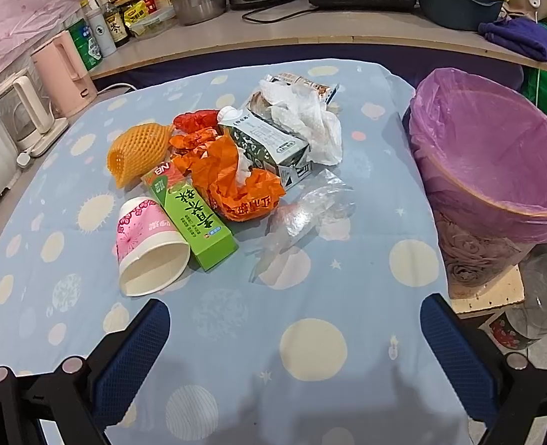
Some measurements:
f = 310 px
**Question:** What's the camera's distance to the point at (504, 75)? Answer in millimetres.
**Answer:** About 520 mm.

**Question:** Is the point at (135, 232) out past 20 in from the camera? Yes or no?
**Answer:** No.

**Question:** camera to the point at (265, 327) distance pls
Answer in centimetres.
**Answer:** About 24.4 cm.

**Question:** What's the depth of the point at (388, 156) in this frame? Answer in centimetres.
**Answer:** About 34.4 cm.

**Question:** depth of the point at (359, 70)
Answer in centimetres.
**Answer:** About 47.4 cm.

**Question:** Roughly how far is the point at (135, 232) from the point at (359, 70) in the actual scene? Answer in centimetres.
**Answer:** About 44.1 cm.

